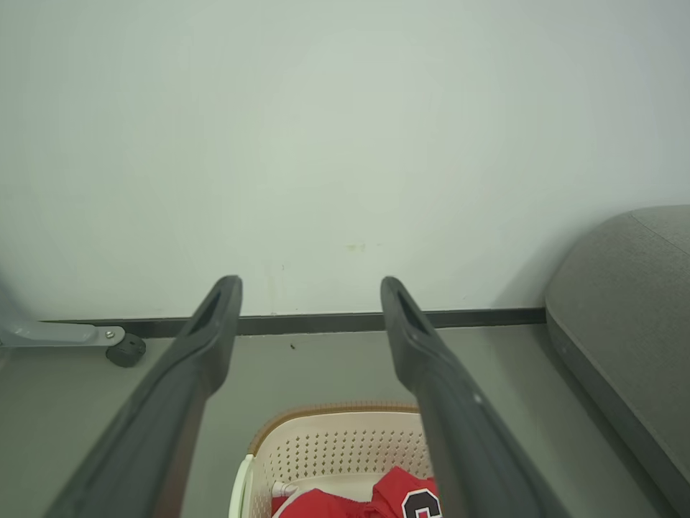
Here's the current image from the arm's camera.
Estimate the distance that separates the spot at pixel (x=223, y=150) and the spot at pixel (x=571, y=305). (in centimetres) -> 64 centimetres
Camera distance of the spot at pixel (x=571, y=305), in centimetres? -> Around 64 centimetres.
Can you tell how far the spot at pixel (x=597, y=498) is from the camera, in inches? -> Close to 21 inches.
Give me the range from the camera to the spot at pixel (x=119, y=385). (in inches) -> Roughly 22 inches from the viewpoint.
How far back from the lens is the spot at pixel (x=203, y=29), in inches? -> Somewhere near 16 inches.
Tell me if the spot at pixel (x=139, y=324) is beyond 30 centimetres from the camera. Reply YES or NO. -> YES
